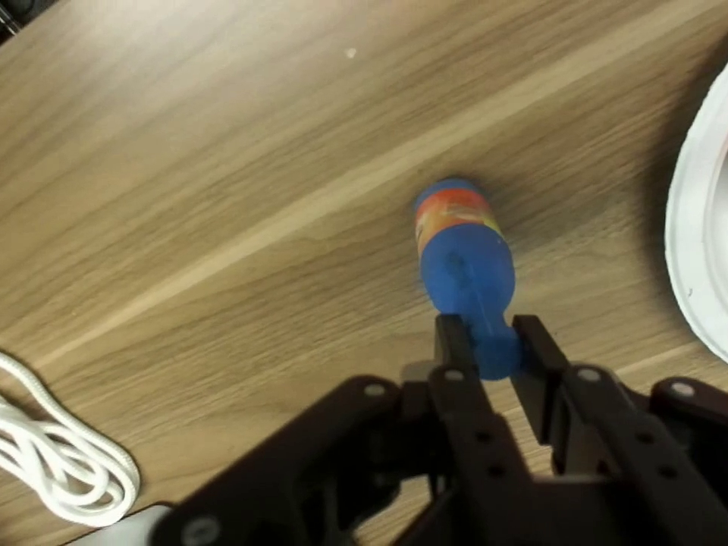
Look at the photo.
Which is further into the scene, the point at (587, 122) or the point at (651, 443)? the point at (587, 122)
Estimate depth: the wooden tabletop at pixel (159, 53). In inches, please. 9.3in
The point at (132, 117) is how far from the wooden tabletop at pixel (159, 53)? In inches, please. 1.3in
